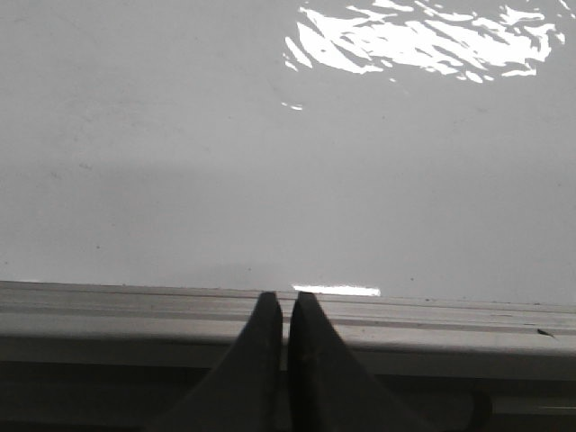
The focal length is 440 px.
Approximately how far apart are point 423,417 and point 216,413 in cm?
11.0

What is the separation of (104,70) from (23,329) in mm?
109

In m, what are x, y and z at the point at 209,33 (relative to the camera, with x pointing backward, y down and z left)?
(-0.195, -0.072, 0.035)

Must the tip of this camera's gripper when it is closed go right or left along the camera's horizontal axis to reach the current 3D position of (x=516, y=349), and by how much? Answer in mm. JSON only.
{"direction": "right", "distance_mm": 72}

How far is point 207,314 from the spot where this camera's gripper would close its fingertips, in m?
0.038

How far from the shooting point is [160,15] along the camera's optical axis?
19.4 centimetres

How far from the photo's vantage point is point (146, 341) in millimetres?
134

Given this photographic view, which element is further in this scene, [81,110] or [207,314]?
[81,110]

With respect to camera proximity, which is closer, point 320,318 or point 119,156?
point 320,318

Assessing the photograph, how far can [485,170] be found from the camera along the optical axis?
0.199m

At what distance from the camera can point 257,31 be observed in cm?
19.7

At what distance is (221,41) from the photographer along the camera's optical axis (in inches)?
7.66

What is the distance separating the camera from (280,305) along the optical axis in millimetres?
102

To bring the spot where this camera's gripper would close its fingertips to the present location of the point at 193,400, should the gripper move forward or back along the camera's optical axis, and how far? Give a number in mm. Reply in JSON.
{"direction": "back", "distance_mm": 48}

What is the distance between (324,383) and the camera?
0.073 m

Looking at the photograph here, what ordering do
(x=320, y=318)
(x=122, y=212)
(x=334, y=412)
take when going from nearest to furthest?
(x=334, y=412), (x=320, y=318), (x=122, y=212)

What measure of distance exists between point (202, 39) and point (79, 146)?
6.9 centimetres

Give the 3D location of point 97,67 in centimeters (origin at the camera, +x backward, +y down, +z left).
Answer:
(-18.9, -5.5, 8.1)

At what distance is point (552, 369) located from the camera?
0.473 feet

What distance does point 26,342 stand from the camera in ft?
0.439

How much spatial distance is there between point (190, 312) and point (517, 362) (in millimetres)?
106

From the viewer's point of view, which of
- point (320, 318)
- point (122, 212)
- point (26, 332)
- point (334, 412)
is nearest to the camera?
point (334, 412)

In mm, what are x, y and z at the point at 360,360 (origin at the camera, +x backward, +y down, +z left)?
(-142, 52, -23)

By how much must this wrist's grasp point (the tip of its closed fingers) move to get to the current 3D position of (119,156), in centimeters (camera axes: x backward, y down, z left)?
(-6.8, -5.0, 7.0)

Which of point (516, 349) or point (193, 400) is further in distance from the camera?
point (516, 349)
